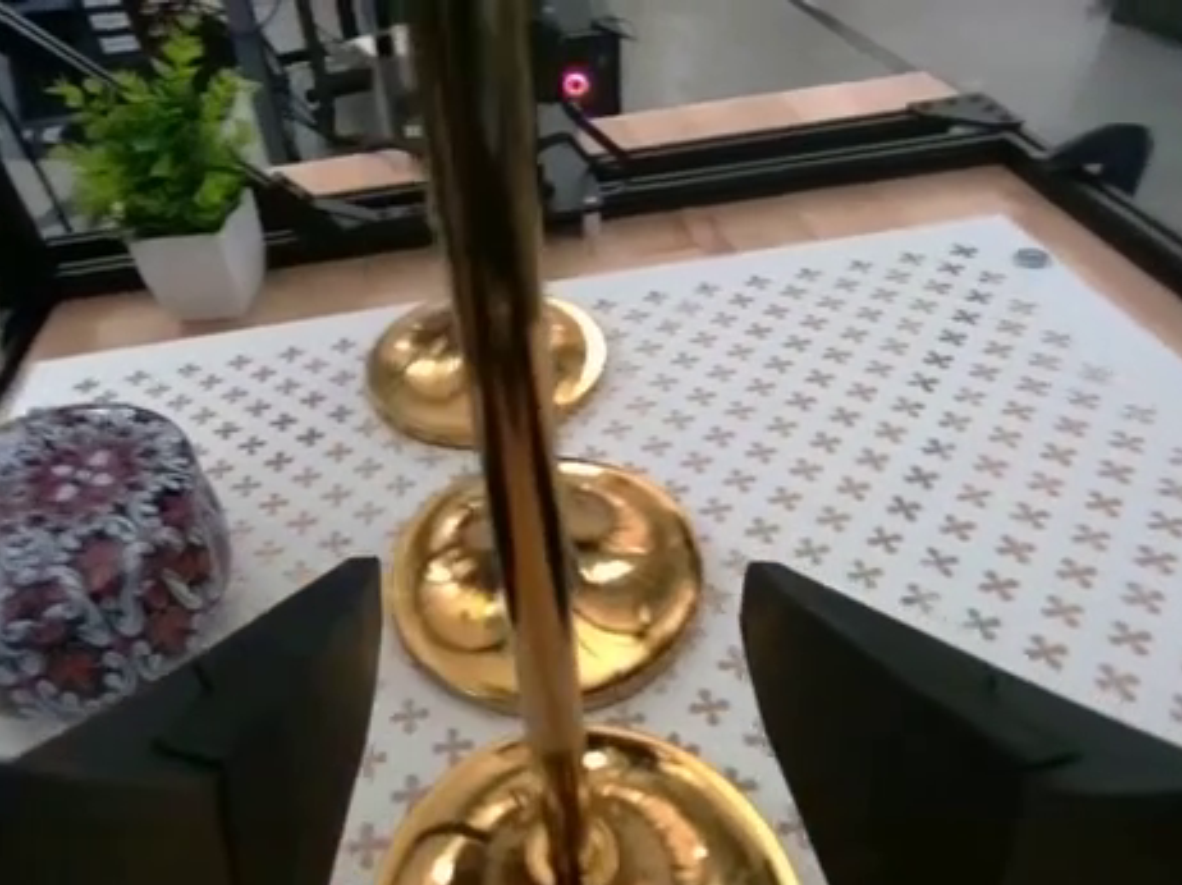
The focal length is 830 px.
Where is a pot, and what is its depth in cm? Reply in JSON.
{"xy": [203, 267], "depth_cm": 53.3}
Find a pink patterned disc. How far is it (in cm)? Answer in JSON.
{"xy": [49, 558], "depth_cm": 14.2}
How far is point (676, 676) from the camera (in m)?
0.159
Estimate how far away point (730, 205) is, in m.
0.610
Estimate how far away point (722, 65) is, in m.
3.172
